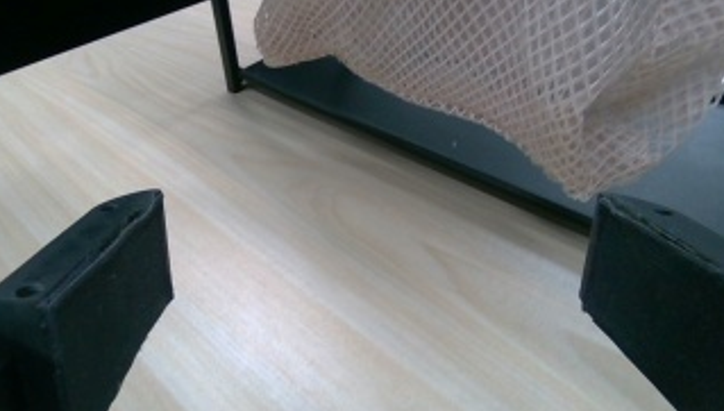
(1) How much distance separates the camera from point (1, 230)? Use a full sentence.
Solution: From the lens, point (1, 230) is about 29.9 centimetres away.
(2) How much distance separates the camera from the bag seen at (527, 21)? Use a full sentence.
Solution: From the lens, the bag seen at (527, 21) is about 21.0 centimetres away.
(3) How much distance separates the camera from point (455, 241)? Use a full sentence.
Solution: From the lens, point (455, 241) is about 29.7 centimetres away.
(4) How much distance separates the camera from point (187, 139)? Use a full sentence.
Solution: From the lens, point (187, 139) is about 36.9 centimetres away.
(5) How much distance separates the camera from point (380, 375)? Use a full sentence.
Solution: From the lens, point (380, 375) is about 23.6 centimetres away.
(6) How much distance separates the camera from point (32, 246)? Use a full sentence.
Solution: From the lens, point (32, 246) is about 29.0 centimetres away.
